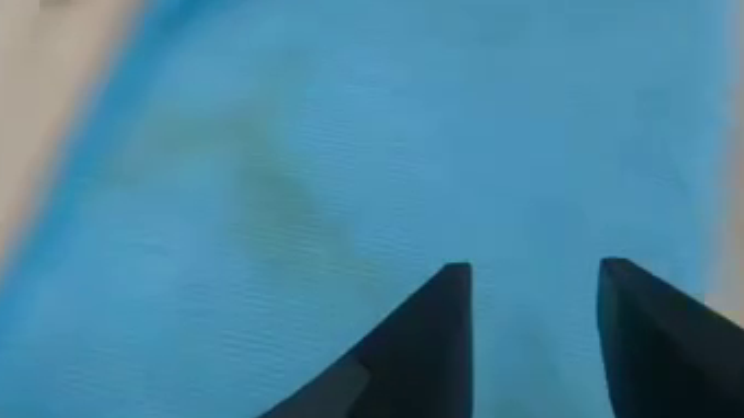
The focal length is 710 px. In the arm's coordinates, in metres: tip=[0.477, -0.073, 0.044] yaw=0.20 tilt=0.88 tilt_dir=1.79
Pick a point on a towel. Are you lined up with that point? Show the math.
Towel: pixel (419, 88)
Spot straight below the gripper: (519, 369)
Offset right in the picture ≈ -0.022 m
Offset up in the picture ≈ 0.071 m
Picture right, in the arm's axes = (cos(yaw), sin(yaw)) = (cos(0.20), sin(0.20)) = (0.980, 0.199)
Picture up, in the arm's axes = (-sin(yaw), cos(yaw)) = (-0.199, 0.980)
Move = offset right × picture right + offset up × picture up = -0.022 × (0.980, 0.199) + 0.071 × (-0.199, 0.980) = (-0.036, 0.065) m
Target = tip + move = (0.477, -0.073) + (-0.036, 0.065) = (0.441, -0.008) m
Distance to move = √((-0.036)² + 0.065²) = 0.074 m
Lined up (within 0.02 m)? 0.074 ≥ 0.02, so no
